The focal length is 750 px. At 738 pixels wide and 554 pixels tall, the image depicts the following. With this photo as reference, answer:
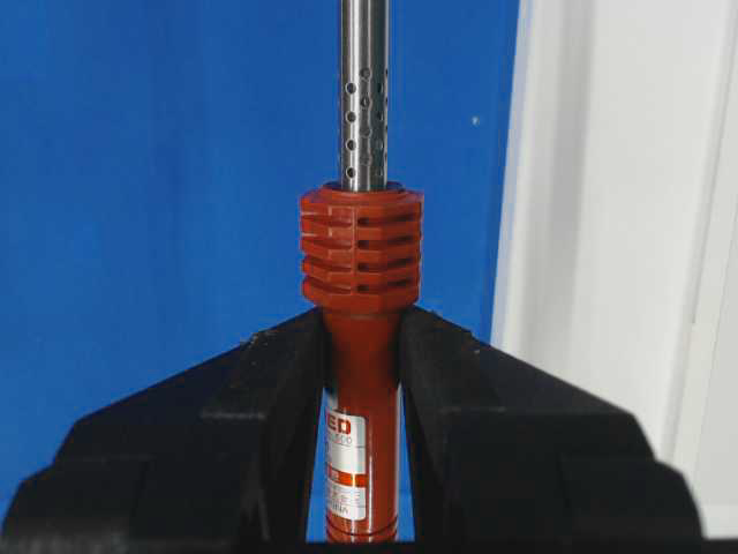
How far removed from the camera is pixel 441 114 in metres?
0.28

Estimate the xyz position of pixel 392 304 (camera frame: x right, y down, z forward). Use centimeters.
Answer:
(0.6, 0.3, 14.9)

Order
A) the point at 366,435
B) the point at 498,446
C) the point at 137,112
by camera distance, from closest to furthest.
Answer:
the point at 498,446 < the point at 366,435 < the point at 137,112

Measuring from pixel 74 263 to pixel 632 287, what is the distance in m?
0.22

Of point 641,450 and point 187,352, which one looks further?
point 187,352

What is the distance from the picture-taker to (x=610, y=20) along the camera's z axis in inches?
11.18

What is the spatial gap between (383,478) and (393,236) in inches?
2.02

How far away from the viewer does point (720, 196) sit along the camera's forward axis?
0.953 feet

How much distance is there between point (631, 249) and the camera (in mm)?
304

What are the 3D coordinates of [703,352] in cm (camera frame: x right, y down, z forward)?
(14.2, 2.7, 31.3)

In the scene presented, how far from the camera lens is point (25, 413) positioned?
287 millimetres

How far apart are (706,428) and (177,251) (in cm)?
23.3

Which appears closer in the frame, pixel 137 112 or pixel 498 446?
pixel 498 446

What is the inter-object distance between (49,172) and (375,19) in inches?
6.85

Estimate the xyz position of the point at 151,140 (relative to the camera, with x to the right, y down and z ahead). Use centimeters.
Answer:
(-7.7, -5.4, 27.3)

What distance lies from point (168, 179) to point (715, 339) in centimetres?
22.8

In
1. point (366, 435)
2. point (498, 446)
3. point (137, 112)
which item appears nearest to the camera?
point (498, 446)

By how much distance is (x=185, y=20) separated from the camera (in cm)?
26.6

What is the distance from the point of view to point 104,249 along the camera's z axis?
0.915ft

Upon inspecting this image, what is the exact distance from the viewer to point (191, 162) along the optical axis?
0.908 feet

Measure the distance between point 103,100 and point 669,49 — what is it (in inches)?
8.42

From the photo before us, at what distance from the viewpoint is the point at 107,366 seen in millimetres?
287

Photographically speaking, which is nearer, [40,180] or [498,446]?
[498,446]
